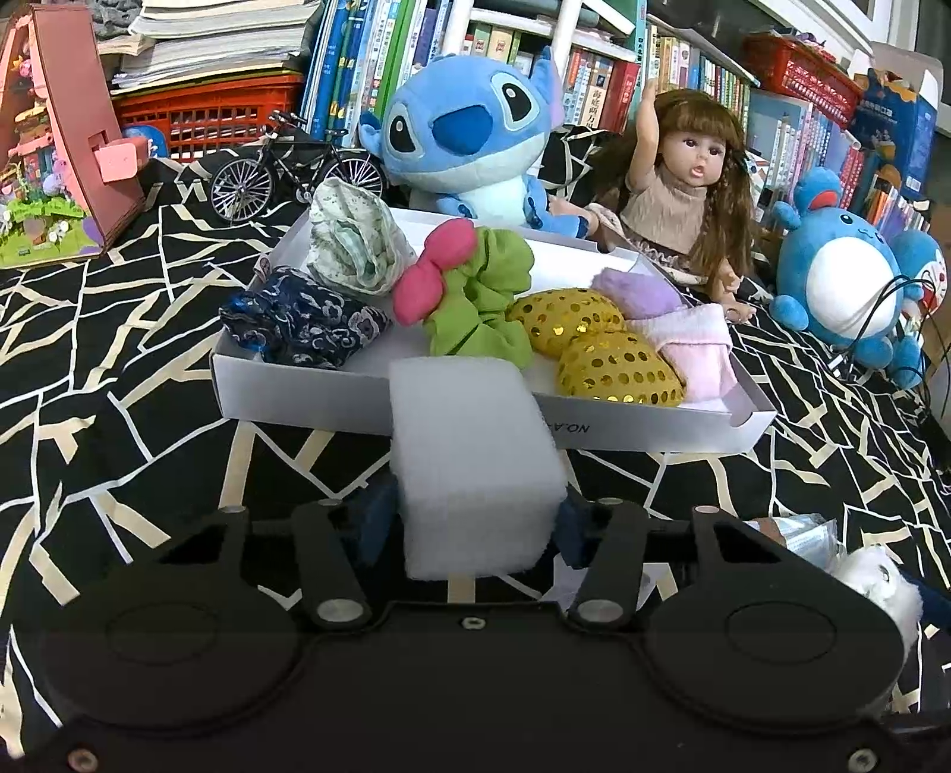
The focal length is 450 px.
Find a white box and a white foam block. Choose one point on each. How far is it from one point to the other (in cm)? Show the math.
White box: pixel (338, 401), depth ≈ 18.1 cm
White foam block: pixel (474, 457), depth ≈ 12.5 cm
Gap in the image plane ≈ 5.8 cm
Depth gap = 18.1 - 12.5 = 5.6 cm
Distance = sqrt(gap in the image plane^2 + depth gap^2) = sqrt(5.8^2 + 5.6^2) = 8.1 cm
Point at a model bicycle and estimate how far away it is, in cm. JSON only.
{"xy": [298, 159], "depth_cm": 37.3}
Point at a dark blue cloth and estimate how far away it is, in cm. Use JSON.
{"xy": [292, 320], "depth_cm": 18.8}
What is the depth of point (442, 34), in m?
0.366
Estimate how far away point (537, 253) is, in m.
0.376
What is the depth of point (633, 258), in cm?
39.8
